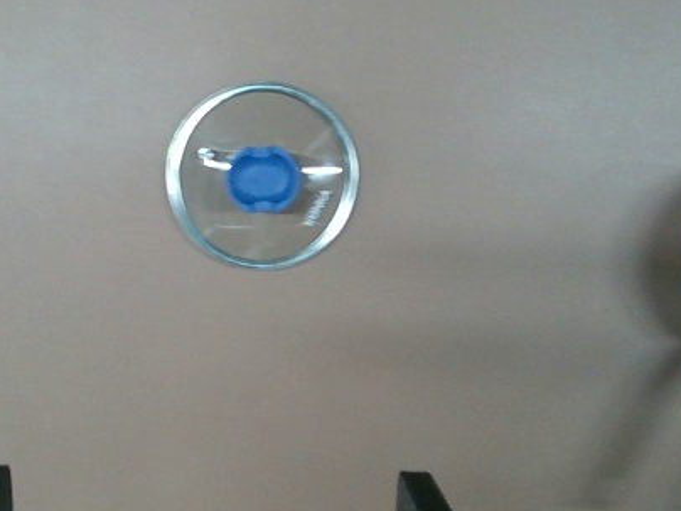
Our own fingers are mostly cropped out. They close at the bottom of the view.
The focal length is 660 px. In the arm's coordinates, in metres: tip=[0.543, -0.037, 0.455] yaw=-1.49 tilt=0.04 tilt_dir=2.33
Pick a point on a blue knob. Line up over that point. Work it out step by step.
Blue knob: at (265, 174)
Going straight down, the gripper lands at: (249, 273)
Gap right in the picture: about 0.017 m
Gap up in the picture: about 0.092 m
Picture right, in the arm's axes = (cos(yaw), sin(yaw)) = (cos(-1.49), sin(-1.49)) = (0.081, -0.997)
Picture up, in the arm's axes = (-sin(yaw), cos(yaw)) = (0.997, 0.081)
Move = gap right * picture right + gap up * picture up = 0.017 * (0.081, -0.997) + 0.092 * (0.997, 0.081) = (0.093, -0.009) m
New position = tip + move = (0.543, -0.037) + (0.093, -0.009) = (0.636, -0.046) m
Length of the move = sqrt(0.093^2 + (-0.009)^2) = 0.093 m
Already lined up (within 0.02 m)? 0.093 >= 0.02, so no
